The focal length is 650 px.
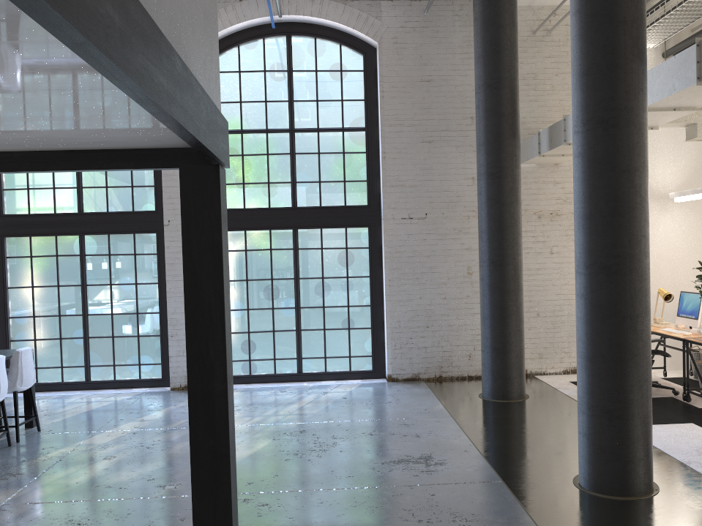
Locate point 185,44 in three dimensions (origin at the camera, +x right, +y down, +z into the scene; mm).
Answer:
(-512, -676, 2027)

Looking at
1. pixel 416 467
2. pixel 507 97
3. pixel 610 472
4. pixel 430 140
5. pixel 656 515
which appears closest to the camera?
pixel 656 515

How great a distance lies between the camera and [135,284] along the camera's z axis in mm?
9270

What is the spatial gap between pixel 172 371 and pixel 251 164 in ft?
10.2

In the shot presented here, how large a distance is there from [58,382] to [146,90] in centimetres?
882

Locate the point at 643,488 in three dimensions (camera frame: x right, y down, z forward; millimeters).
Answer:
(2128, 1639, 4674)

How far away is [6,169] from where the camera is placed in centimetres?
265

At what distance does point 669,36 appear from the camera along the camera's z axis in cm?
878

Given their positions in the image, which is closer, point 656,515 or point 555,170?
point 656,515

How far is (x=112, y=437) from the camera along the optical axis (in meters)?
6.70

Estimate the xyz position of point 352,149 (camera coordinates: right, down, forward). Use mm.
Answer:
(21, -1631, 9367)

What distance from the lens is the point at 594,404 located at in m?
4.75

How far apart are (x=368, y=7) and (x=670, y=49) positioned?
4.21 metres

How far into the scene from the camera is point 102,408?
8016 millimetres

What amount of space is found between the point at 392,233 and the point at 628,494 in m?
5.10

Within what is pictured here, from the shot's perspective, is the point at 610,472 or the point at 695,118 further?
the point at 695,118

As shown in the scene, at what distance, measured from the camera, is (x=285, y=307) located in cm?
935

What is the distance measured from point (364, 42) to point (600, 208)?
18.4ft

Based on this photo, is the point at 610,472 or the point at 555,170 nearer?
the point at 610,472

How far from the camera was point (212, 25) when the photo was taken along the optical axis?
2.56 m

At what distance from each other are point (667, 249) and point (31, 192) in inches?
357

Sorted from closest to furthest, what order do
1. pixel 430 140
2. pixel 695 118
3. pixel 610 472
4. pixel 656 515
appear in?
pixel 656 515, pixel 610 472, pixel 695 118, pixel 430 140

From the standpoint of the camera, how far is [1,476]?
5.57m
